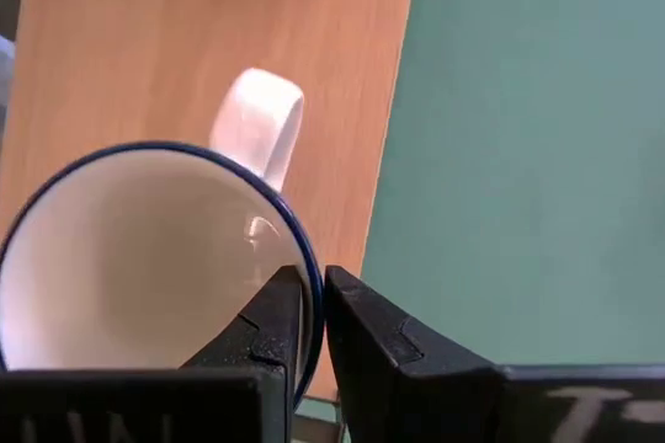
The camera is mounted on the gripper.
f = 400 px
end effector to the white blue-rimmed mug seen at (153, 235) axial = 15 millimetres
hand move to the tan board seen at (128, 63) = left: 88 millimetres / up: 60 millimetres / forward: 118 millimetres
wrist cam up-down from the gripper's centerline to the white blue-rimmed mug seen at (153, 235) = up: 10 millimetres
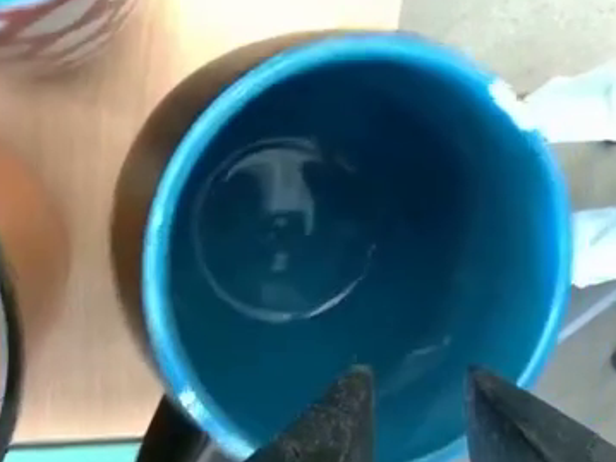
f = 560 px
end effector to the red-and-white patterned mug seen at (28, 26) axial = 8 millimetres
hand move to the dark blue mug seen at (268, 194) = left: 45 millimetres / up: 22 millimetres / forward: 90 millimetres
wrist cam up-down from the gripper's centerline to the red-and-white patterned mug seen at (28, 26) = up: 66 millimetres
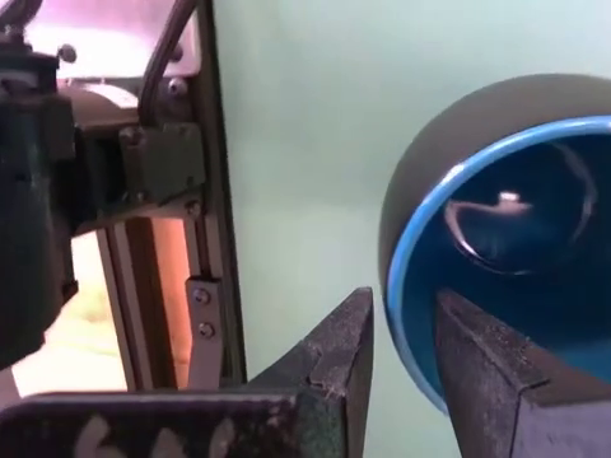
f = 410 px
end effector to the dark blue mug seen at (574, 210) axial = 59 millimetres
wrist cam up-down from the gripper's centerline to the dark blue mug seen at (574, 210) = up: 8 millimetres
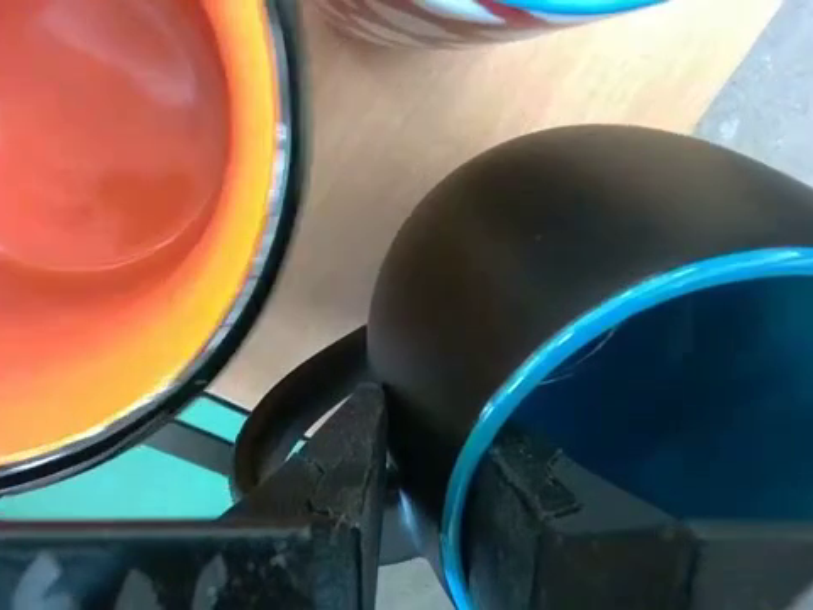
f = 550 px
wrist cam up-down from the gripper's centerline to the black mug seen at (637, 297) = up: 32 millimetres
